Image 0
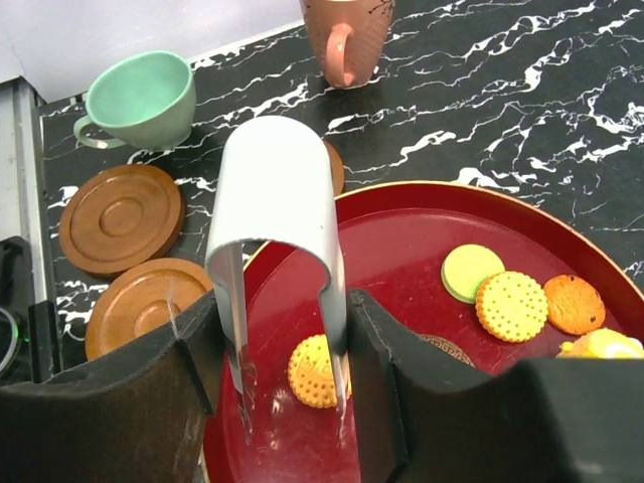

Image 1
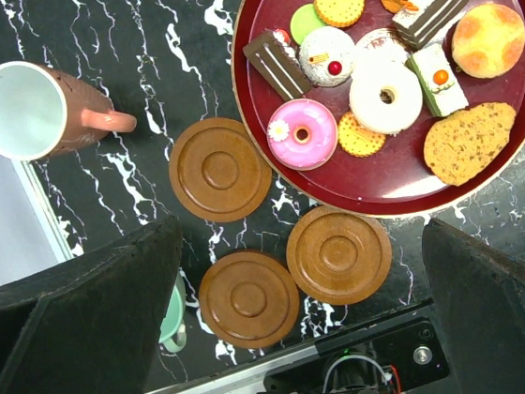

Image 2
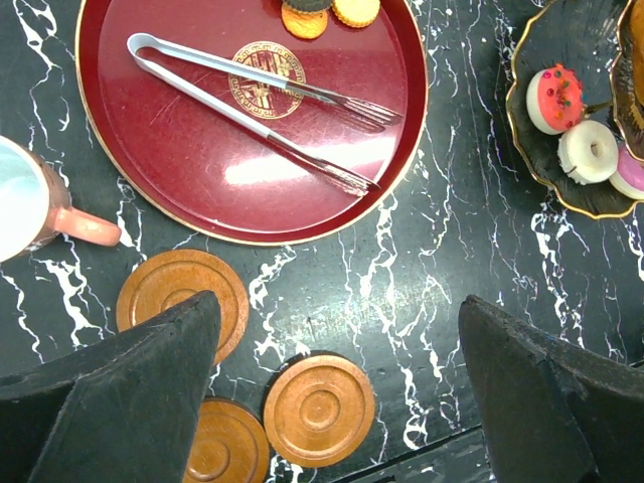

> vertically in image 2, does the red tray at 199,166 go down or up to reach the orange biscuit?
up
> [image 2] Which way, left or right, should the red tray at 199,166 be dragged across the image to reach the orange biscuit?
right
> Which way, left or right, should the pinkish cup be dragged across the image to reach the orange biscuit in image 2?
right
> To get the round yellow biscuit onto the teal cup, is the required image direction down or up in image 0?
up
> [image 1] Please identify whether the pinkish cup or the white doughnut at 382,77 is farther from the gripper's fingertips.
pinkish cup
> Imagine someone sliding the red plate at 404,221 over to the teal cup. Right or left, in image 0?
left
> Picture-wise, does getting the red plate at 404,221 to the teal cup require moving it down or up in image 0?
up
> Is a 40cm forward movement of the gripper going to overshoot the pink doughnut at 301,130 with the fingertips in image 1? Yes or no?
yes
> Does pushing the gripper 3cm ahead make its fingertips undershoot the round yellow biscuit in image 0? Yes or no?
yes
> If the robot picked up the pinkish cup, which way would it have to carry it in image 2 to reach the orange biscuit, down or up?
up
